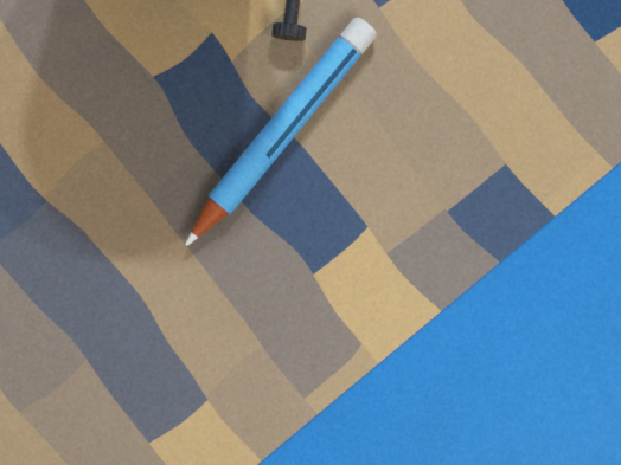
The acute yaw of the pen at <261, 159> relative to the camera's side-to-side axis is 51°.
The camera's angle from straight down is 3°.
